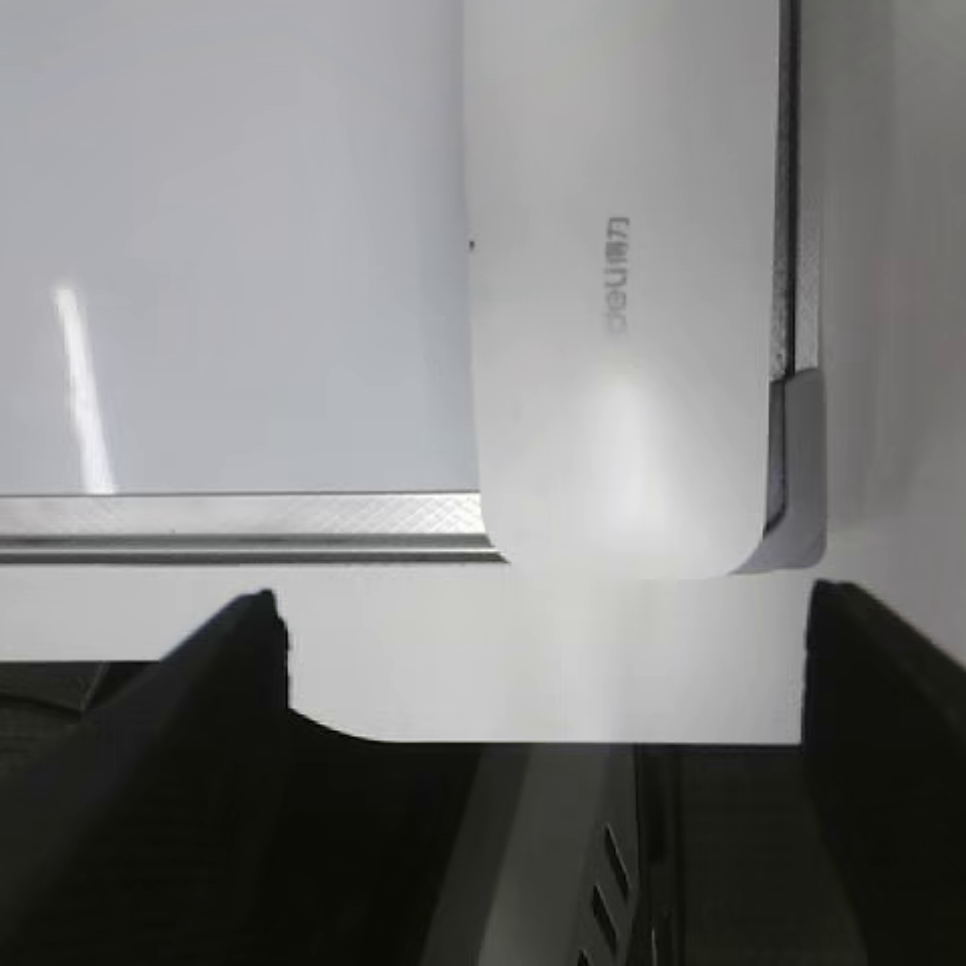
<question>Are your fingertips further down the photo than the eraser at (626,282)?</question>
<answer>Yes.</answer>
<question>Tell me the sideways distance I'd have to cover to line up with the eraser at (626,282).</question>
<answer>0.022 metres right.</answer>
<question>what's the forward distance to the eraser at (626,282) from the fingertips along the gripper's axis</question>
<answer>0.115 metres.</answer>
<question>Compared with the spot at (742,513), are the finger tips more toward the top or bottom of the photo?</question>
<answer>Bottom.</answer>
